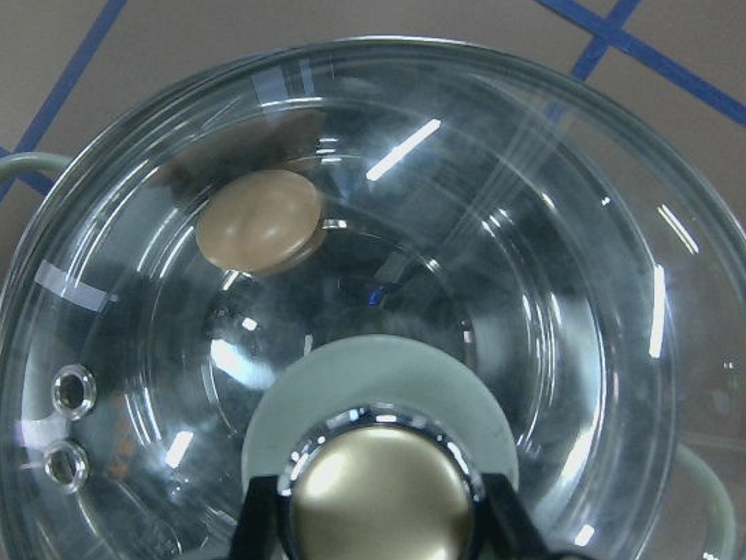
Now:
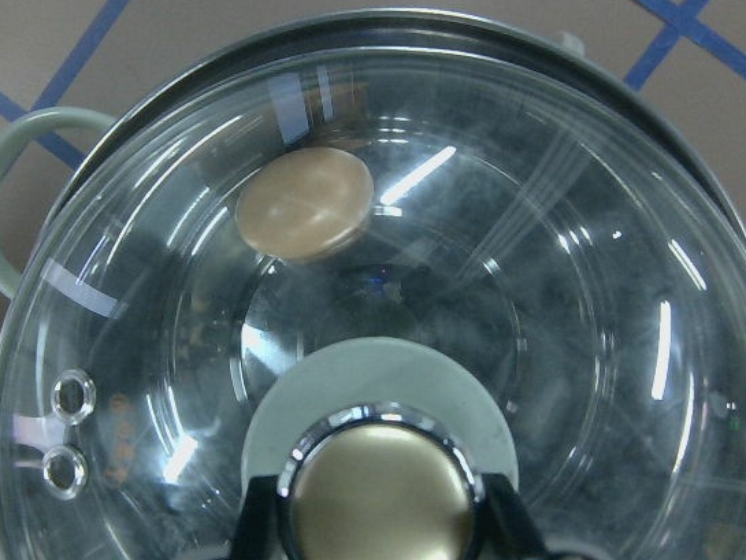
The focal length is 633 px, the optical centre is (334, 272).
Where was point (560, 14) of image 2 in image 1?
[495, 33]
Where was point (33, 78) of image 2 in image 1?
[14, 122]
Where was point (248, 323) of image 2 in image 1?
[216, 335]
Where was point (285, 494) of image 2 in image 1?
moved
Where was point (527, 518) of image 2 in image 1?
on the gripper
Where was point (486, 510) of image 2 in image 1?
on the gripper
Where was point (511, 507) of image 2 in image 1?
on the gripper
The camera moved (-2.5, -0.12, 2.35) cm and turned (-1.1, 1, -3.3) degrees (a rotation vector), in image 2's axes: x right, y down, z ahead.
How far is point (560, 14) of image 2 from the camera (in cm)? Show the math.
Match in image 1: (495, 33)
Lens distortion: small
With the camera's turn undone = (495, 33) rotated by (1.1, -1, 3.3) degrees = (498, 30)
Disparity in x = 498 − 560 = -62 px
Pixels from centre = 498 − 334 = 164 px
Depth = (focal length × move right − pixels from centre × move ahead) ÷ disparity = (633 × (-2.5) − 164 × 2.35) ÷ (-62) = (-1582.5 − 385.4) ÷ (-62) = -1967.9 ÷ (-62) = 31.7 cm
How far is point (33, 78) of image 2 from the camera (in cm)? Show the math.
Match in image 1: (14, 122)
Lens distortion: small
With the camera's turn undone = (14, 122) rotated by (1.1, -1, 3.3) degrees = (8, 89)
Disparity in x = 8 − 33 = -25 px
Pixels from centre = 8 − 334 = -326 px
Depth = (focal length × move right − pixels from centre × move ahead) ÷ disparity = (633 × (-2.5) − (-326) × 2.35) ÷ (-25) = (-1582.5 − (-766.1)) ÷ (-25) = -816.4 ÷ (-25) = 32.7 cm
